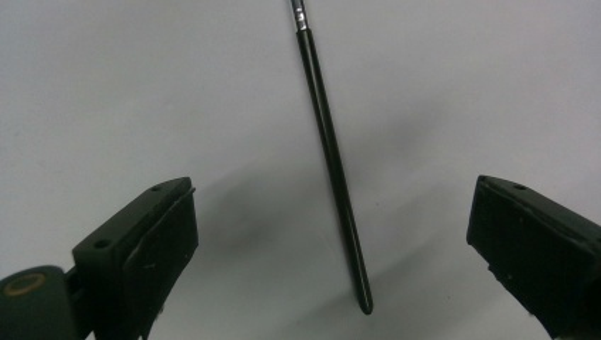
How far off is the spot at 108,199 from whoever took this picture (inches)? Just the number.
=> 5
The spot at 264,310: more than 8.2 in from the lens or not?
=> No
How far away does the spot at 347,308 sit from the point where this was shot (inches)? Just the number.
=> 5
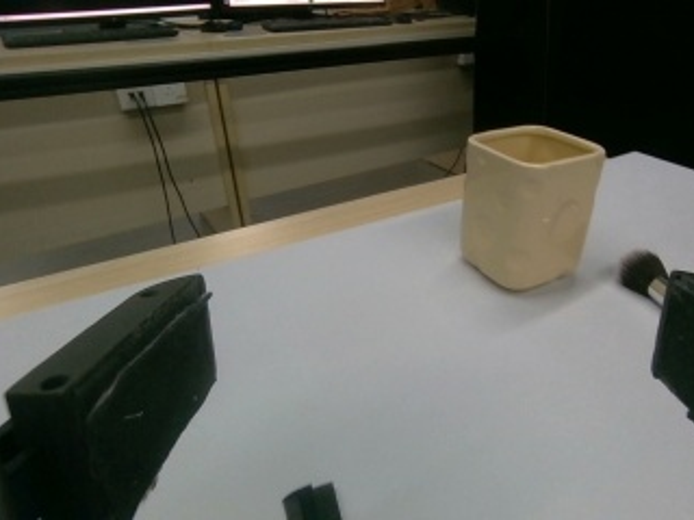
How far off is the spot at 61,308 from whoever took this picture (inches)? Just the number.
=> 15
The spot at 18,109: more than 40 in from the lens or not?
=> Yes
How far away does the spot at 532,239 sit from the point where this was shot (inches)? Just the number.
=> 13
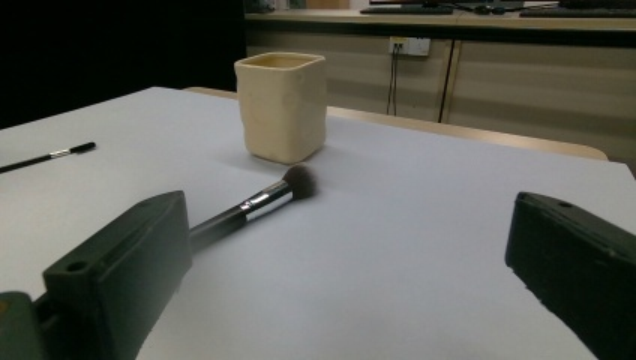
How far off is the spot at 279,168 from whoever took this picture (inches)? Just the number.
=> 14
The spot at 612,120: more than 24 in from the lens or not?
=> Yes
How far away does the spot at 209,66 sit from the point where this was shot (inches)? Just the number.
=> 59
